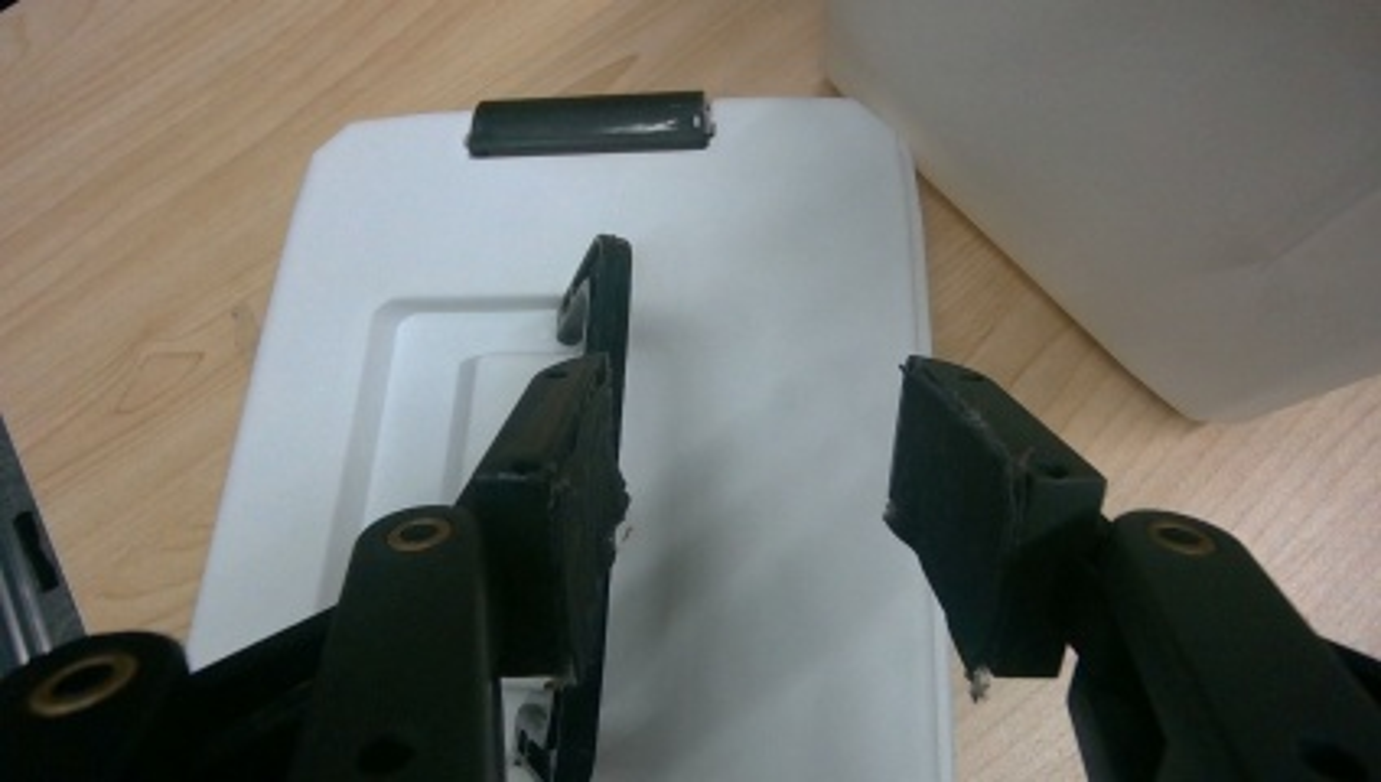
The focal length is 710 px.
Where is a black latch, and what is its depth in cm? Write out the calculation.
Pixel: (591, 125)
Opposite edges: (469, 129), (710, 120)
Apparent span = √((710 − 469)² + (129 − 120)²) = 241 px
Actual span ≈ 6.8 cm
Distance from the camera = focal length × actual span / apparent span = 710 × 6.8 / 241 = 20.0 cm
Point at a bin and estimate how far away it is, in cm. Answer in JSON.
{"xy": [1125, 161], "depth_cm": 14.1}
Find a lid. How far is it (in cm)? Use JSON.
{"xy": [767, 327], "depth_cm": 17.8}
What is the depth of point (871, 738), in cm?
14.8
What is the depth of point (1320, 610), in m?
0.17
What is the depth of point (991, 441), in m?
0.08
